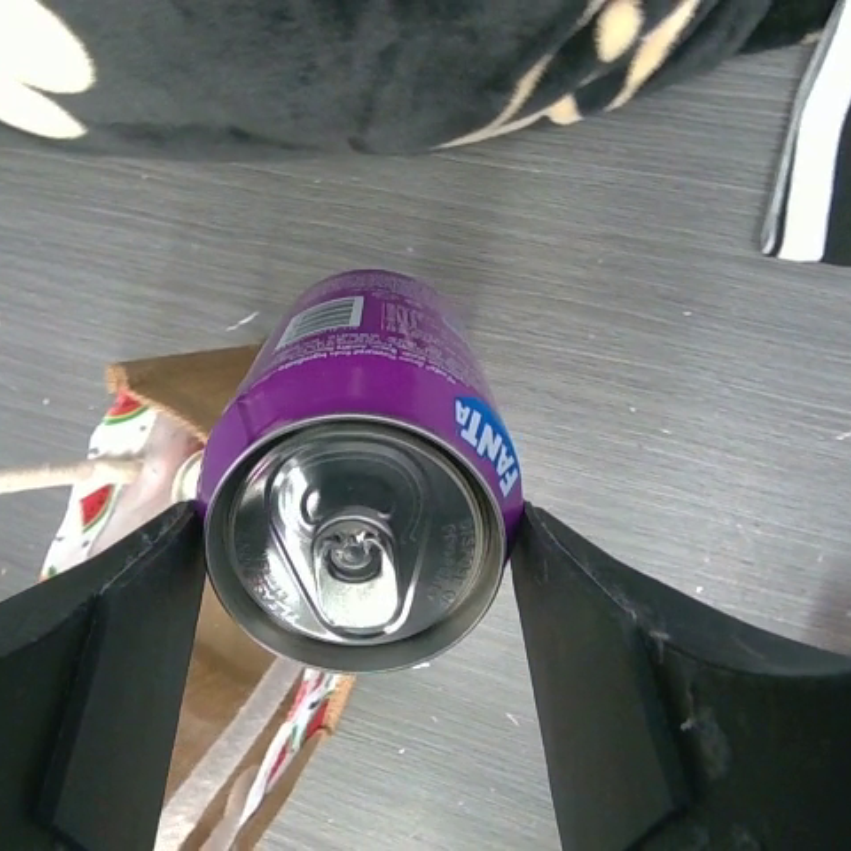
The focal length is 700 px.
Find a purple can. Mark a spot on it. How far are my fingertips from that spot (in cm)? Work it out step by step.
Where the fingertips would meet: at (357, 517), depth ≈ 14.9 cm
Purple can: at (360, 491), depth ≈ 12.0 cm
Ahead = object depth - fingertip depth = 12.0 - 14.9 = -2.9 cm
Right of the fingertips ≈ 0.1 cm
Down from the fingertips ≈ -0.8 cm
Total distance = √(ahead² + right² + down²) = √((-2.9)² + 0.1² + (-0.8)²) = 3.0 cm
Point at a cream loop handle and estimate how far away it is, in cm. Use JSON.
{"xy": [9, 479], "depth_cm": 26.8}
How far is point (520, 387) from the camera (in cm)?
39.6
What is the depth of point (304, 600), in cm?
13.0
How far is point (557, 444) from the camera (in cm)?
39.6
